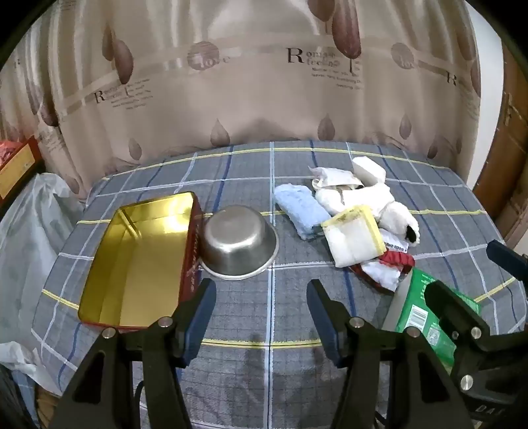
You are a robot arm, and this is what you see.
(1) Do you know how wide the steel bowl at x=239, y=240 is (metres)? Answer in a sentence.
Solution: The steel bowl at x=239, y=240 is roughly 0.114 m across.
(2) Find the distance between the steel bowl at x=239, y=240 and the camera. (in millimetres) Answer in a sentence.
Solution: Seen from the camera, the steel bowl at x=239, y=240 lies at a depth of 264 mm.
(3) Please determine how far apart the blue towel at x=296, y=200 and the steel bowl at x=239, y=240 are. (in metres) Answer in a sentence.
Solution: Measured in 3D, the distance from the blue towel at x=296, y=200 to the steel bowl at x=239, y=240 is 0.119 m.
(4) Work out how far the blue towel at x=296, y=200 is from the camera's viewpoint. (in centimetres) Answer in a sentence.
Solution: The blue towel at x=296, y=200 appears at a camera distance of 32.2 cm.
